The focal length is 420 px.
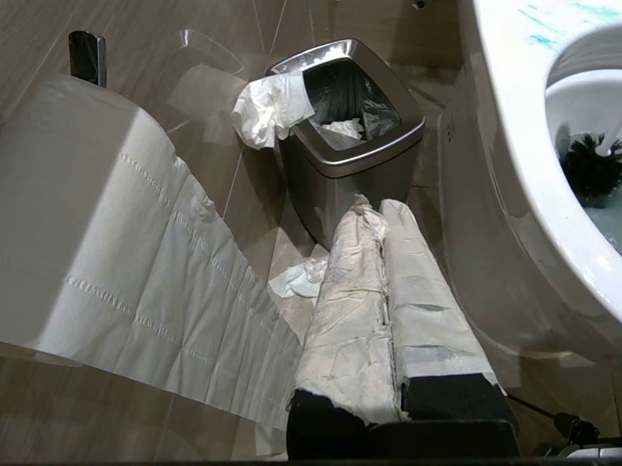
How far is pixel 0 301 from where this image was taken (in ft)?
0.46

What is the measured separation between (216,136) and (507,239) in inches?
13.89

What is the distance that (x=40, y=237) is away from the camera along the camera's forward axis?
5.95 inches

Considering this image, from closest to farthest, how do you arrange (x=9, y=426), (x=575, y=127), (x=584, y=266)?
(x=9, y=426) → (x=584, y=266) → (x=575, y=127)

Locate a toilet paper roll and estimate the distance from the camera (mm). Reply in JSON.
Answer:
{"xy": [37, 213], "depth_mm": 152}

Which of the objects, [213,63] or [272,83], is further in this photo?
[272,83]

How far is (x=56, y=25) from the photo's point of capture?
25.5cm

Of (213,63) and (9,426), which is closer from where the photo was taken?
(9,426)

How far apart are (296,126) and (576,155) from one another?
39.3 cm

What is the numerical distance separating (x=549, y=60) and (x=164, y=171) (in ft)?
1.46

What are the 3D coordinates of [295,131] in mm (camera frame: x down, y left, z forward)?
(-140, 20, 587)

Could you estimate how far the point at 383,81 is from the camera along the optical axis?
2.057 feet

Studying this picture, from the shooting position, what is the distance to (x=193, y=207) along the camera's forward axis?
229mm

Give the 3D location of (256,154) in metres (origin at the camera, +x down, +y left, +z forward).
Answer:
(-0.124, 0.085, 0.673)

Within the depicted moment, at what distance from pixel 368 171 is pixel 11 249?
484mm

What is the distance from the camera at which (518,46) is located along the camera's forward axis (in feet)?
1.51

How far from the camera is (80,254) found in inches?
6.19

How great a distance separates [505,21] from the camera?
479 mm
